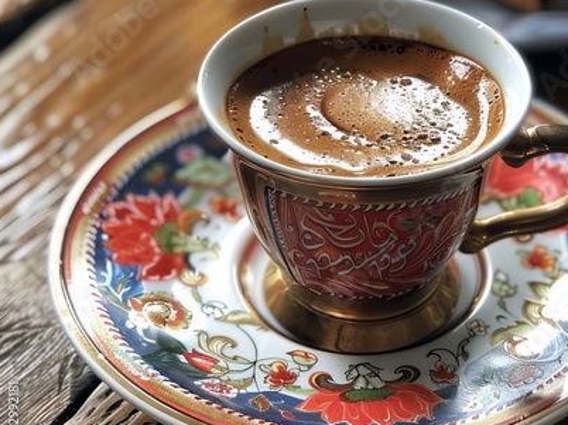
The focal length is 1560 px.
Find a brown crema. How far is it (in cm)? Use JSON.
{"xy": [366, 108], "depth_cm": 30.9}
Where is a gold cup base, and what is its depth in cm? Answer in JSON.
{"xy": [362, 315], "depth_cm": 30.7}
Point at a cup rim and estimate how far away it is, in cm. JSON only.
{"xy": [366, 180], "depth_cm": 27.8}
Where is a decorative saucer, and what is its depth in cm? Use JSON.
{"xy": [312, 401], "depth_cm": 28.6}
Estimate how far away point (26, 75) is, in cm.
39.4
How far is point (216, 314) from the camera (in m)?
0.310
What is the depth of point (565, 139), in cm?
29.7
